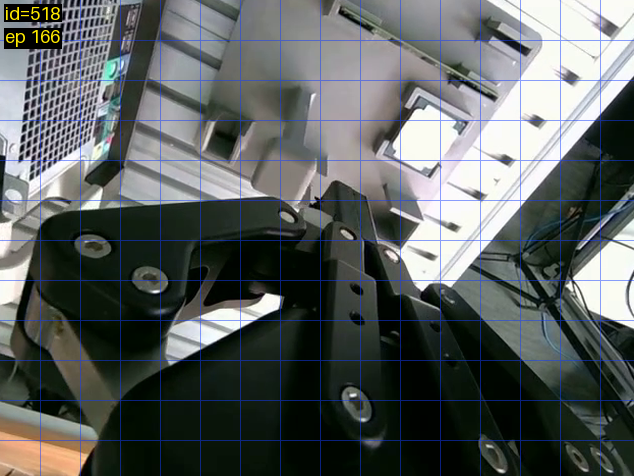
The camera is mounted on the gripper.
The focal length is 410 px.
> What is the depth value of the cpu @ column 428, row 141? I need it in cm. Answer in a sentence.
The camera is separated from the cpu @ column 428, row 141 by 33.2 centimeters.
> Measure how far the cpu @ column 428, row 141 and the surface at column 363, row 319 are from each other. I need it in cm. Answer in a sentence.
Between the cpu @ column 428, row 141 and the surface at column 363, row 319, the distance is 27.8 centimeters.
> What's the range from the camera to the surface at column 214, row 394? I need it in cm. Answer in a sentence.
The distance between the lens and the surface at column 214, row 394 is 6.1 centimeters.
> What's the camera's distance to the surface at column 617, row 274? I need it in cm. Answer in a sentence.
Looking through the camera, the surface at column 617, row 274 is about 131.4 centimeters away.
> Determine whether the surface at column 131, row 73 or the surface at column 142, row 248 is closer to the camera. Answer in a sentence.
Looking at the surface at column 131, row 73 and the surface at column 142, row 248, what sits nearer the lens is the surface at column 142, row 248.
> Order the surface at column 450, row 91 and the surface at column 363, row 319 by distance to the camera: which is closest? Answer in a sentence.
Comparing how far the surface at column 450, row 91 and the surface at column 363, row 319 are from the camera, the nearer is the surface at column 363, row 319.
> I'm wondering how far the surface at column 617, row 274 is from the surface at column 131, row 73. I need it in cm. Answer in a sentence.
The real-world distance between the surface at column 131, row 73 and the surface at column 617, row 274 is approximately 152.7 centimeters.
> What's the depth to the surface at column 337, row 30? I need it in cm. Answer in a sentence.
The surface at column 337, row 30 is at a depth of 30.3 centimeters.
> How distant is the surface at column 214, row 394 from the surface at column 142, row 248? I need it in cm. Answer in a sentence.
The distance of the surface at column 142, row 248 from the surface at column 214, row 394 is about 3.4 centimeters.
